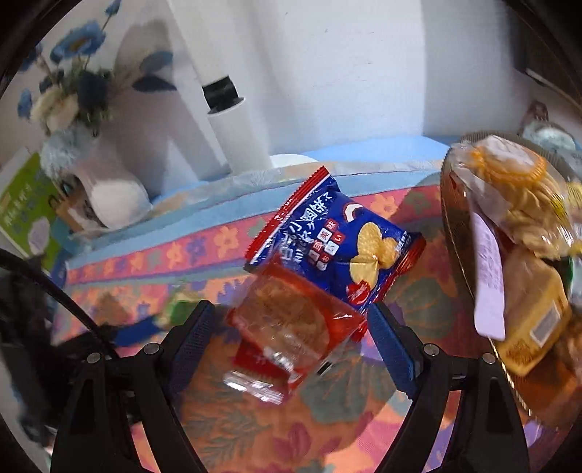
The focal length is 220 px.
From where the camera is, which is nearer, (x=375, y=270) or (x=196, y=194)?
(x=375, y=270)

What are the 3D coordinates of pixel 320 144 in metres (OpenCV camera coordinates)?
(0.046, -0.145, 0.303)

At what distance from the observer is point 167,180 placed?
1.107 ft

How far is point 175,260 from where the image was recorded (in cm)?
23.1

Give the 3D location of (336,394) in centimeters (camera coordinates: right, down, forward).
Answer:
(3.2, 10.4, 12.5)

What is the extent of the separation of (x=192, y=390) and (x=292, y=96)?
0.339 meters

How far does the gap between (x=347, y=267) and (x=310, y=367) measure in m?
0.070

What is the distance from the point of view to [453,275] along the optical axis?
147 millimetres

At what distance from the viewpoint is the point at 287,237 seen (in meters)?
0.160

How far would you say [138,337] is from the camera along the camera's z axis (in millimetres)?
161

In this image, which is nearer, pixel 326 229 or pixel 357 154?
pixel 326 229

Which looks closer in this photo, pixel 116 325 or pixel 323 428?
pixel 323 428

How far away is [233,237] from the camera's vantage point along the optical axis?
208mm

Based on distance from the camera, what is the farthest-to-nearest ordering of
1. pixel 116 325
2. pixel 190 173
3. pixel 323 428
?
pixel 190 173 > pixel 116 325 > pixel 323 428

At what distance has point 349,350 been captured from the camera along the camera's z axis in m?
0.142

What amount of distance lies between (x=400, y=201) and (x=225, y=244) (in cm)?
17.5

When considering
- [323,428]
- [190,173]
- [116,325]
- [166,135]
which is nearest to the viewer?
[323,428]

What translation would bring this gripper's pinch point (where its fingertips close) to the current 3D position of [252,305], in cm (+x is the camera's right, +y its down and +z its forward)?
(-2.4, 0.2, 0.4)

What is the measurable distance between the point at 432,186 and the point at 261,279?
0.657 ft

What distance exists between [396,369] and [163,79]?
356mm

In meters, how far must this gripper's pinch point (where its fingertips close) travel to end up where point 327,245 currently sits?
0.046

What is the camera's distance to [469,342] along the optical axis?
11.3cm

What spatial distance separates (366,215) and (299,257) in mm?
57

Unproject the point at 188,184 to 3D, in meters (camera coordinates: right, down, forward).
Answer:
(-0.175, -0.101, 0.350)

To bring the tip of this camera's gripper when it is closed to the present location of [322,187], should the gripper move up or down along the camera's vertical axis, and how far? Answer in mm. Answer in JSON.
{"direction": "up", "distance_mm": 80}

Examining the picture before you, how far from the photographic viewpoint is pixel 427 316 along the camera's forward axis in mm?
137

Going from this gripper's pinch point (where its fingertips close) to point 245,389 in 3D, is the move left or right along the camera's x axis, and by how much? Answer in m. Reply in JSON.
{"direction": "left", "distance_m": 0.034}
